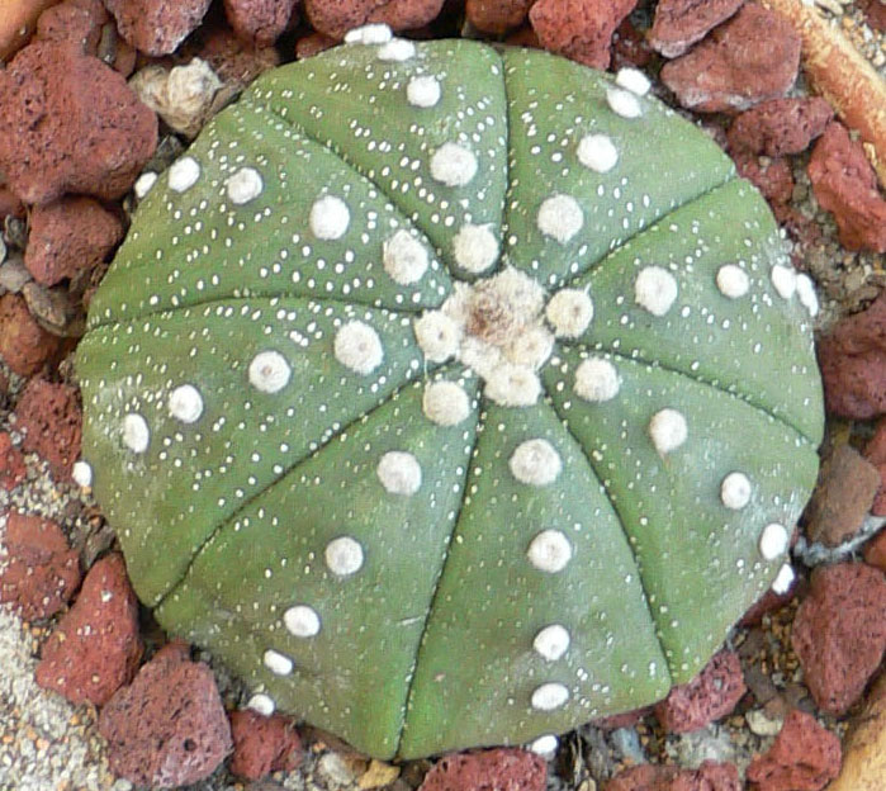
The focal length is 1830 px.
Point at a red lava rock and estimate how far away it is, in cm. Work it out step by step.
Location: (94, 638)
Opposite edges: (72, 701), (122, 557)
Size in the image = sqrt((122 - 72)^2 + (701 - 557)^2) = 152 px
Physical size: about 1.7 cm
Distance = focal length * physical size / size in the image = 1830 * 1.7 / 152 = 20.5 cm
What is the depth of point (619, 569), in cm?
18.1
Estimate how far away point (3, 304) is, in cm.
22.0
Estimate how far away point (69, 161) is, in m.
0.21
